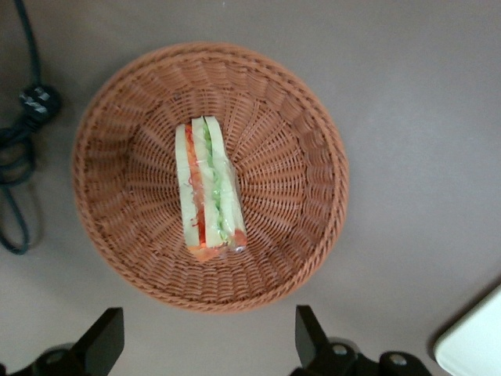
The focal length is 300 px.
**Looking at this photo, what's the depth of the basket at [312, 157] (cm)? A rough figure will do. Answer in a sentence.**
From the lens, the basket at [312, 157] is about 33 centimetres away.

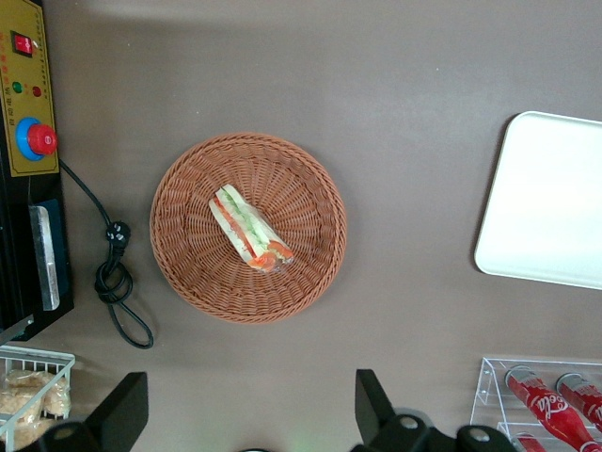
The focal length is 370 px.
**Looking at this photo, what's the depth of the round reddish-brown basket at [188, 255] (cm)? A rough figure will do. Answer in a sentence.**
From the lens, the round reddish-brown basket at [188, 255] is about 59 centimetres away.

